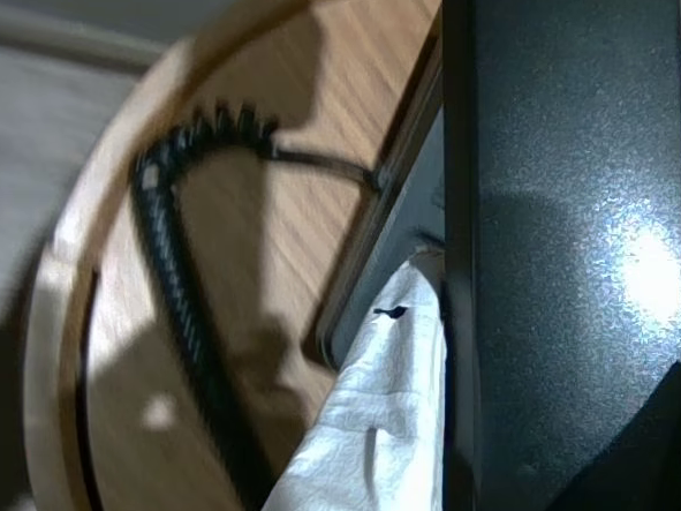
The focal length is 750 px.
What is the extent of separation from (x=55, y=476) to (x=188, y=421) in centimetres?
4.8

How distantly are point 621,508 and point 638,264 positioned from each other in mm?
31

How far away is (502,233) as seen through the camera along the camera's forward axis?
0.310 feet

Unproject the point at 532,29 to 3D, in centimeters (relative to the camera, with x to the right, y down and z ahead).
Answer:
(2.5, -2.9, 9.6)

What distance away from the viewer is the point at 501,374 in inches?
3.61

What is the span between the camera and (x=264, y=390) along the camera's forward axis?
31.9 centimetres

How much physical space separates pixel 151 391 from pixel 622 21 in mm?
246

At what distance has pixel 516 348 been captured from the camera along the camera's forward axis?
92 mm

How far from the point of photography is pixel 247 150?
1.054 ft

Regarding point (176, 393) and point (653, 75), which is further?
point (176, 393)

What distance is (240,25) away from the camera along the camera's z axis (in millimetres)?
325

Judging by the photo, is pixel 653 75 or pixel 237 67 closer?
pixel 653 75

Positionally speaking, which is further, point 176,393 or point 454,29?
point 176,393

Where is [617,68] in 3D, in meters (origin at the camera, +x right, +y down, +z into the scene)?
(0.036, -0.025, 0.095)

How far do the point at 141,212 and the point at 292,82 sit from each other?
0.267 ft

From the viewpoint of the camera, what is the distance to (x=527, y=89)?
3.77 inches

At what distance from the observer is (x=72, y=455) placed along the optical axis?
28.7 centimetres

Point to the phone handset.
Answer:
(561, 239)
